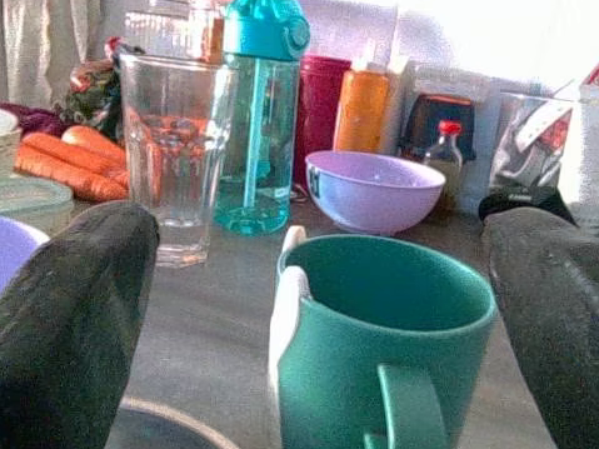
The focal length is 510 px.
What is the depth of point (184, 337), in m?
0.29
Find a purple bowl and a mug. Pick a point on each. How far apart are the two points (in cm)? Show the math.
Purple bowl: at (375, 194), depth ≈ 44.3 cm
Mug: at (364, 435), depth ≈ 15.3 cm
Gap across the image ≈ 9.2 cm
Depth gap = 44.3 - 15.3 = 29.0 cm
Total distance = √(gap across the image² + depth gap²) = √(9.2² + 29.0²) = 30.4 cm
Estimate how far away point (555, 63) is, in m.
0.58
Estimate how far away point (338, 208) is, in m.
0.47
